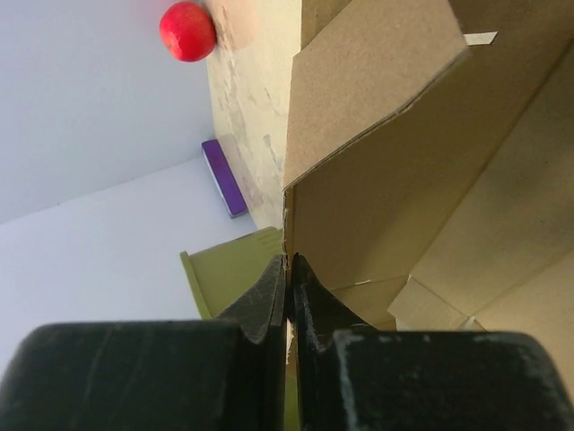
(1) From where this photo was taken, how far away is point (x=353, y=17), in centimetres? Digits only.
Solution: 9.2
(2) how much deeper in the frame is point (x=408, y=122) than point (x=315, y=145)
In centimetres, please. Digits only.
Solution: 4.3
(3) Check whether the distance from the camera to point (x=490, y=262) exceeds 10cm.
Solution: Yes.
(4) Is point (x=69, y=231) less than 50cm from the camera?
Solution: No.
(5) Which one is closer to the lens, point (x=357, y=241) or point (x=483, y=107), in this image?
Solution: point (x=483, y=107)
